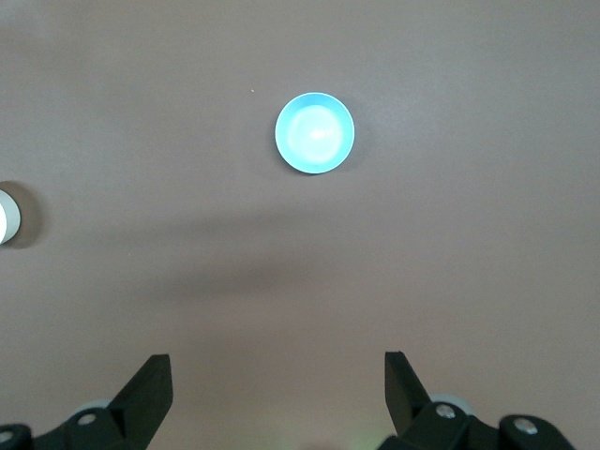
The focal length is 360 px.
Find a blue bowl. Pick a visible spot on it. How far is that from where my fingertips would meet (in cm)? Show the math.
Where the fingertips would meet: pixel (278, 358), depth: about 16.4 cm
Blue bowl: pixel (316, 134), depth: about 58.9 cm
Ahead = object depth - fingertip depth = 58.9 - 16.4 = 42.5 cm
Right of the fingertips: about 3.4 cm
Down from the fingertips: about -20.9 cm
Straight-line distance = sqrt(ahead^2 + right^2 + down^2) = sqrt(42.5^2 + 3.4^2 + (-20.9)^2) = 47.5 cm
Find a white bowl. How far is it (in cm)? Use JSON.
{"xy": [5, 214], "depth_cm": 58.9}
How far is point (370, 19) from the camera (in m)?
0.554
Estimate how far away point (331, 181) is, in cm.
60.2
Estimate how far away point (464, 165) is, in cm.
58.7
